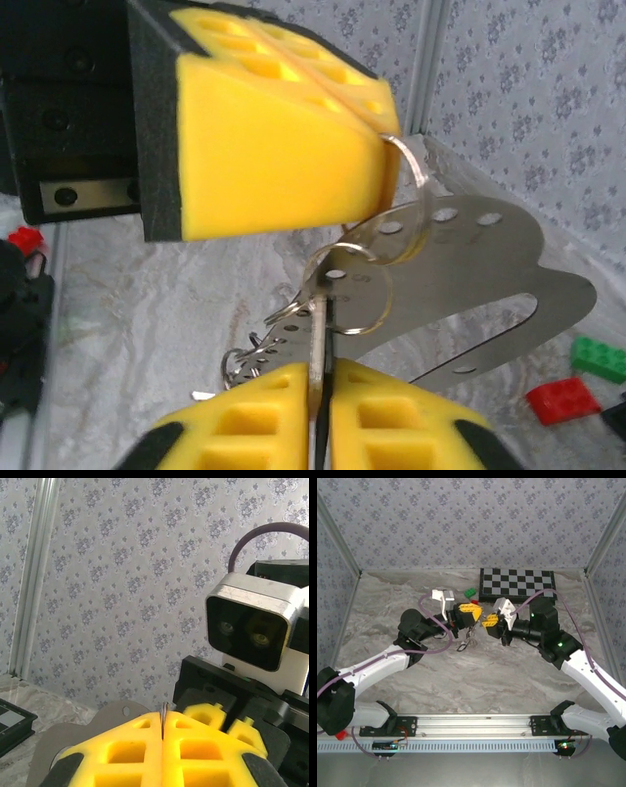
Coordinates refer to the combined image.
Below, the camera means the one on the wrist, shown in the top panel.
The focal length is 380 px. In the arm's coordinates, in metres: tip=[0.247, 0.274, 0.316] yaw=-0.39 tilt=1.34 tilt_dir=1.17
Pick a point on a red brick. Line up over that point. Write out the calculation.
Red brick: pixel (562, 400)
Going straight down, the gripper lands at: (318, 380)
Gap right in the picture ≈ 0.245 m
Gap up in the picture ≈ 0.135 m, ignoring height (the point only appears below the landing spot because of the viewpoint)
Picture right, in the arm's axes = (cos(yaw), sin(yaw)) = (cos(-0.39), sin(-0.39)) = (0.925, -0.380)
Picture up, in the arm's axes = (-sin(yaw), cos(yaw)) = (0.380, 0.925)
Move = gap right * picture right + gap up * picture up = 0.245 * (0.925, -0.380) + 0.135 * (0.380, 0.925) = (0.278, 0.032) m
New position = tip + move = (0.247, 0.274) + (0.278, 0.032) = (0.525, 0.306) m
Length of the move = sqrt(0.278^2 + 0.032^2) = 0.280 m
Lined up already (within 0.02 m)? 0.280 >= 0.02, so no
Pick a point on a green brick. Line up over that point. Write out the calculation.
Green brick: pixel (599, 358)
Going straight down, the gripper lands at: (318, 380)
Gap right in the picture ≈ 0.305 m
Gap up in the picture ≈ 0.178 m
Picture right, in the arm's axes = (cos(yaw), sin(yaw)) = (cos(-0.39), sin(-0.39)) = (0.925, -0.380)
Picture up, in the arm's axes = (-sin(yaw), cos(yaw)) = (0.380, 0.925)
Move = gap right * picture right + gap up * picture up = 0.305 * (0.925, -0.380) + 0.178 * (0.380, 0.925) = (0.350, 0.049) m
New position = tip + move = (0.247, 0.274) + (0.350, 0.049) = (0.597, 0.323) m
Length of the move = sqrt(0.350^2 + 0.049^2) = 0.353 m
Lined up already (within 0.02 m)? 0.353 >= 0.02, so no
